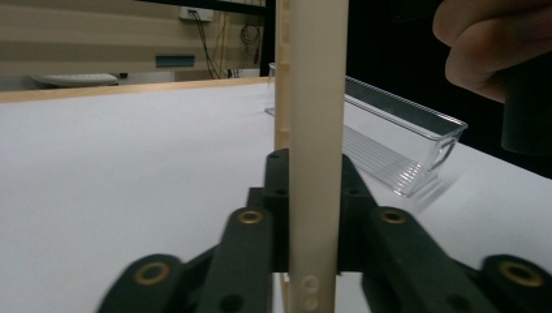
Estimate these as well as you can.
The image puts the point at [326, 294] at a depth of 71 mm.
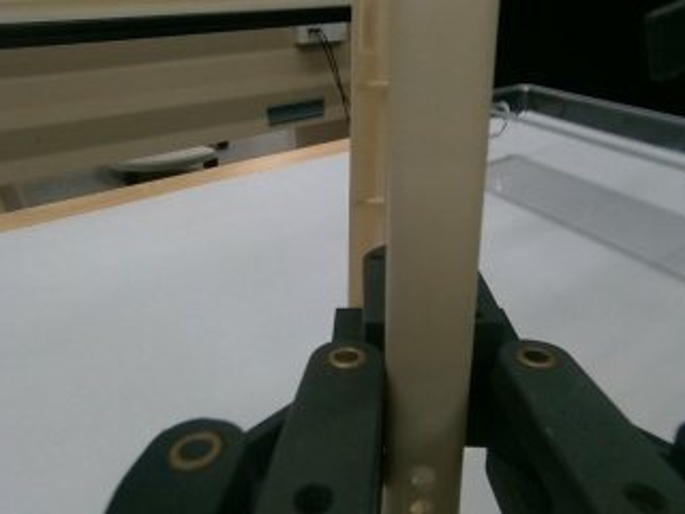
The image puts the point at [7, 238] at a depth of 374 mm.
